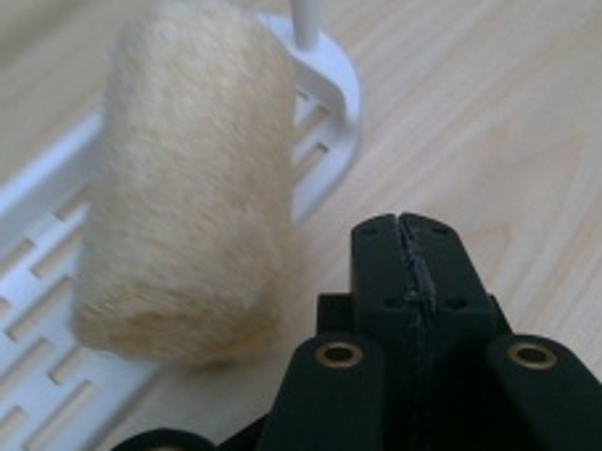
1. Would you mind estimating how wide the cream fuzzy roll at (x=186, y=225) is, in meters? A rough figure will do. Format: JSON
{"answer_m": 0.04}
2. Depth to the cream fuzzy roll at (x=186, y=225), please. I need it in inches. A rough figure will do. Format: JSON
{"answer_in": 5}
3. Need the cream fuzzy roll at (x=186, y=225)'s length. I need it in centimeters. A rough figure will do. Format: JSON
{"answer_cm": 9}
